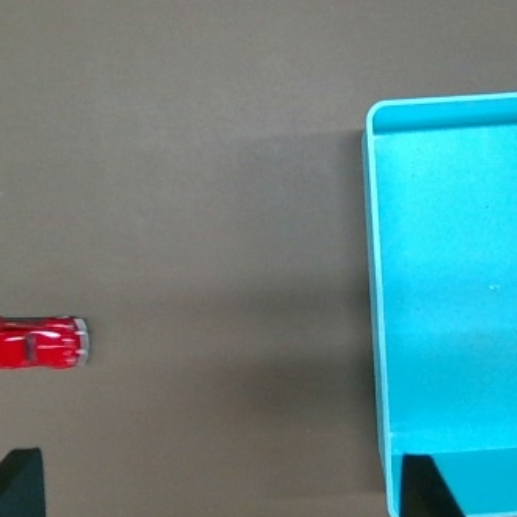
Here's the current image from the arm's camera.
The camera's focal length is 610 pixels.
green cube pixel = Can't see any green cube
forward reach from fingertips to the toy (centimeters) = 37
